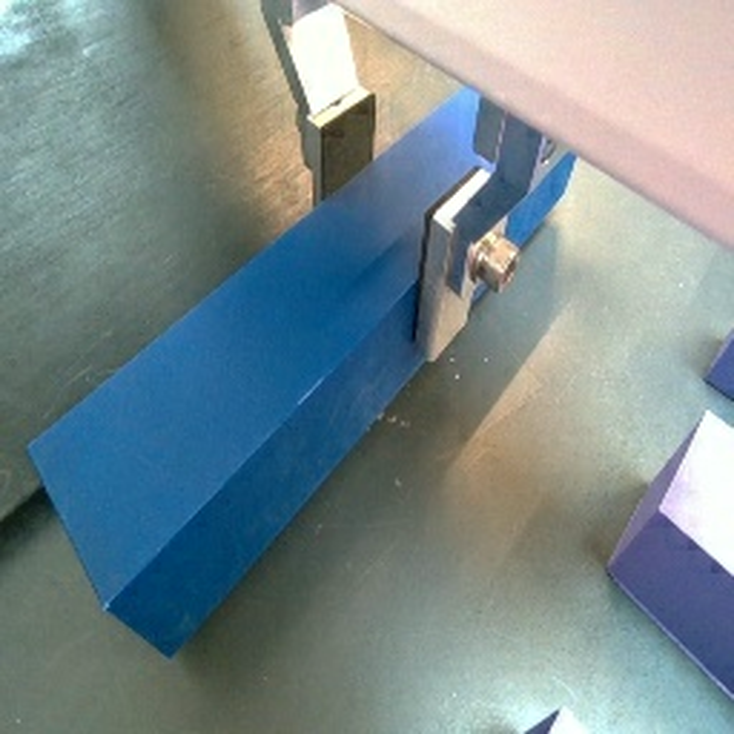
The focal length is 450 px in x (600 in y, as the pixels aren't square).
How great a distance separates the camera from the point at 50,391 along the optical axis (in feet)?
0.447

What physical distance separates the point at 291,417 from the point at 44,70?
0.395 feet

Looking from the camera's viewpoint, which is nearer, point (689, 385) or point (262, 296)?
point (262, 296)

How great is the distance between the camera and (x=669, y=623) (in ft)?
0.386

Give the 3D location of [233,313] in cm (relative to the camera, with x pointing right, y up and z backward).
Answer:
(-3.1, 1.0, -11.1)

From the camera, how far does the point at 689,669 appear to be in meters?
0.115

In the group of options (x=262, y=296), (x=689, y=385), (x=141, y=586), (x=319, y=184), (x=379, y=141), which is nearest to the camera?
(x=141, y=586)

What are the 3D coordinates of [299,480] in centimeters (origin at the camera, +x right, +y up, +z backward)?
(-1.5, -2.2, -11.8)

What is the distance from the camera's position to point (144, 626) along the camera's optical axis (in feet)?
0.304

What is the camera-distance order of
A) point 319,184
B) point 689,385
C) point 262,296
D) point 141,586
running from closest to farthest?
1. point 141,586
2. point 262,296
3. point 319,184
4. point 689,385

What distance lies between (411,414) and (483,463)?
0.087 feet

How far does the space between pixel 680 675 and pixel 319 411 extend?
106 millimetres

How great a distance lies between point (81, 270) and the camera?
0.464 feet

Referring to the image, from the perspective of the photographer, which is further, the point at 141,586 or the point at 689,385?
the point at 689,385

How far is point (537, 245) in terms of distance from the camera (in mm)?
194

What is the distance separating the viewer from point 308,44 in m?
0.117

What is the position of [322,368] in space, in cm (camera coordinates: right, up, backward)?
(-0.8, 0.0, -10.5)

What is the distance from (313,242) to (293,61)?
0.035 m

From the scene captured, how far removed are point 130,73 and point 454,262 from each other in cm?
12.3

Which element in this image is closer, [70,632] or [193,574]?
[193,574]

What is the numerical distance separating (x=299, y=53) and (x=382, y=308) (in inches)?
2.15

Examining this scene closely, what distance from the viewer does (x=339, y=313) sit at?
11.3 cm

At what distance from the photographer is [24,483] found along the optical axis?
13.2cm
